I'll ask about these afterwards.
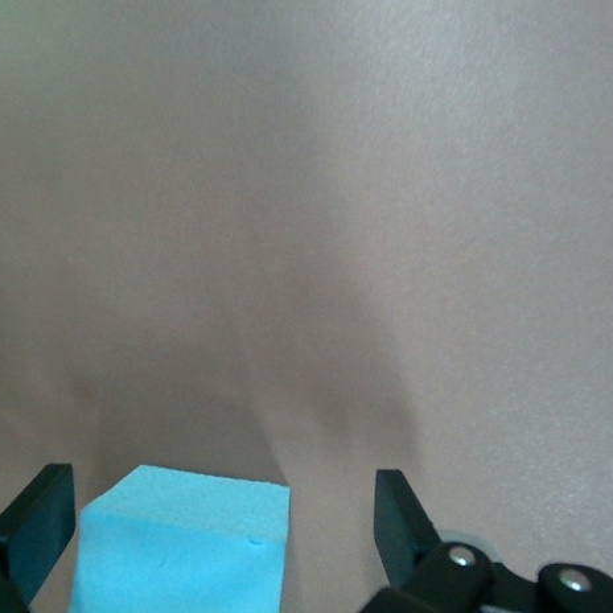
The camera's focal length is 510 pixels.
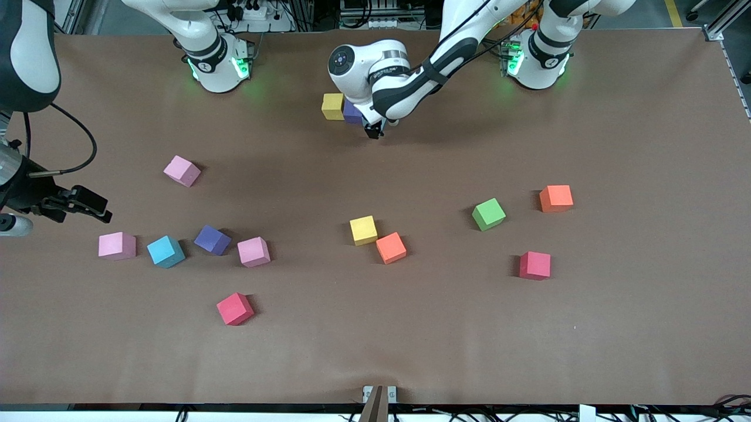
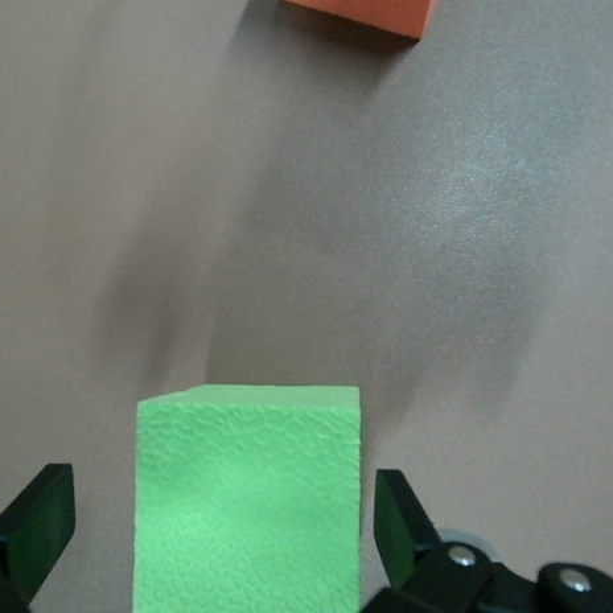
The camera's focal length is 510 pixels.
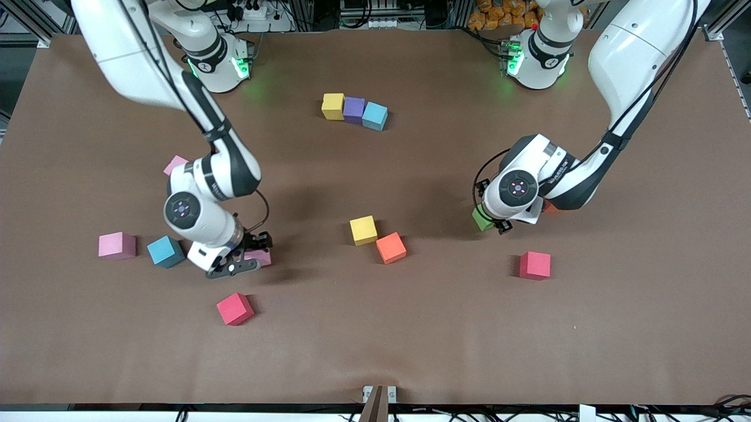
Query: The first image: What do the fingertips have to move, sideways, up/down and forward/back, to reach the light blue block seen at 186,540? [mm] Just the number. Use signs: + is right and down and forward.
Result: [-9, +1, -25]
